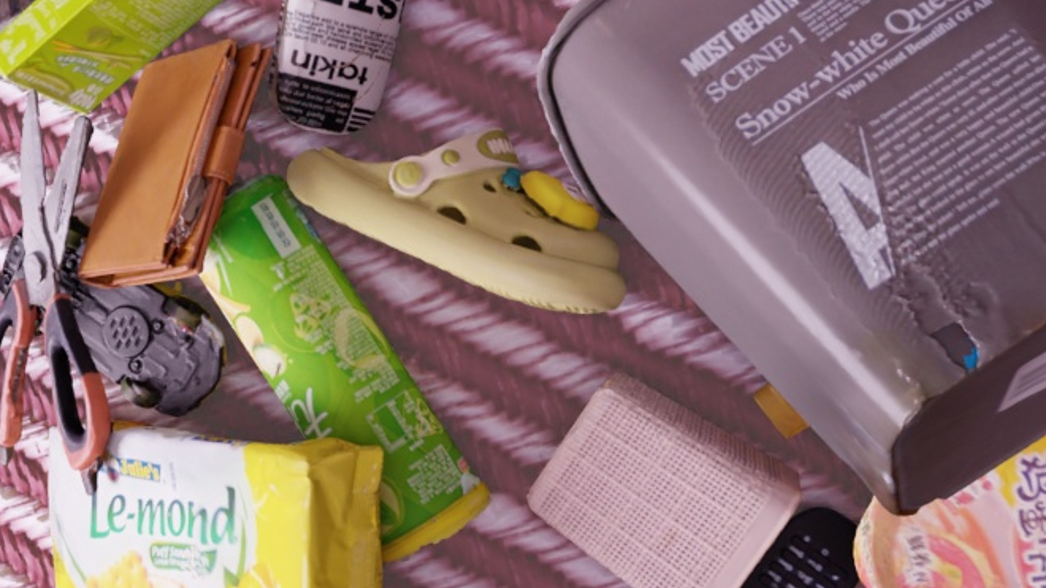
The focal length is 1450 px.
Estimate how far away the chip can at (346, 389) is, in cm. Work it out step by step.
Edges: (227, 199), (450, 538)
Physical size across the view ≈ 22.1 cm
Apparent size = √((450 - 227)² + (538 - 199)²) = 406 px
Depth = focal length × physical size / apparent size = 1450 × 22.1 / 406 = 78.9 cm
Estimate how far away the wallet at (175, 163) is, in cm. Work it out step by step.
Edges: (211, 44), (137, 284)
Physical size across the view ≈ 13.4 cm
Apparent size = √((211 - 137)² + (284 - 44)²) = 251 px
Depth = focal length × physical size / apparent size = 1450 × 13.4 / 251 = 77.4 cm
